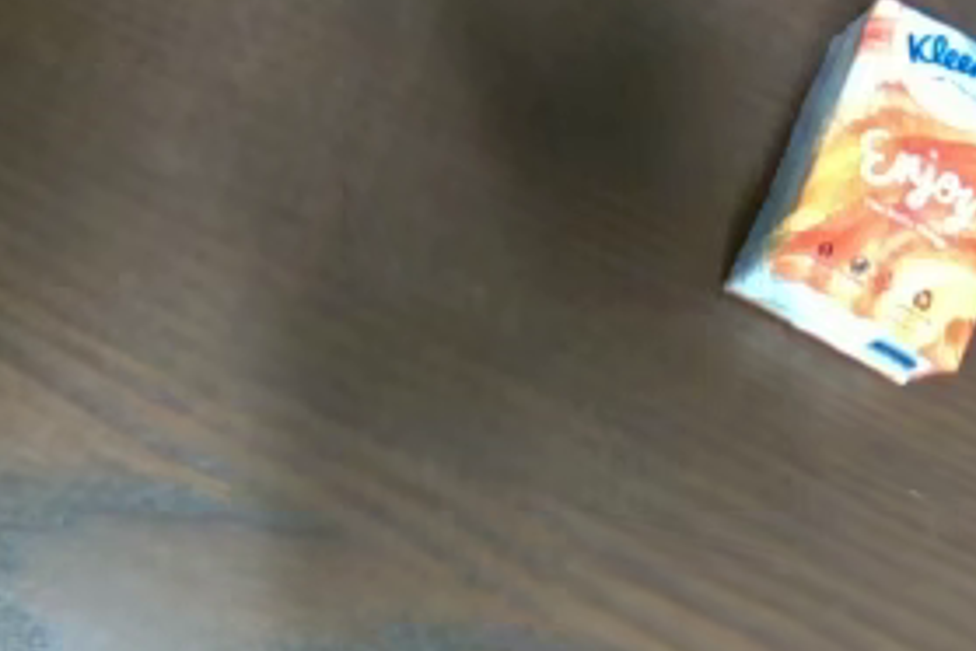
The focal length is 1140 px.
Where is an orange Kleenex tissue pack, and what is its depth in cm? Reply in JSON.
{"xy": [883, 236], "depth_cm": 25.0}
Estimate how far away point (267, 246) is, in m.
0.270
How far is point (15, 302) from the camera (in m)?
0.265
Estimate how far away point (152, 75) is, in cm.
27.1
